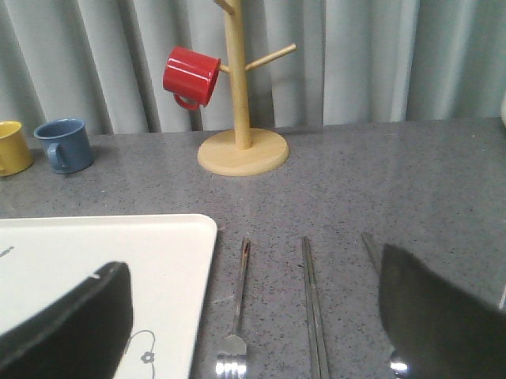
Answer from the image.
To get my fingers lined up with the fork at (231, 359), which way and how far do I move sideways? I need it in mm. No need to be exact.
left by 20 millimetres
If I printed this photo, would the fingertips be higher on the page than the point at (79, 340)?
yes
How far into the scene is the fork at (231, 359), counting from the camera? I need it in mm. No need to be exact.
329 millimetres
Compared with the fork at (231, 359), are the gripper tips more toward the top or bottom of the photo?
top
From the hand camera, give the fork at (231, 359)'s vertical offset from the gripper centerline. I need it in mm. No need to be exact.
down by 186 millimetres
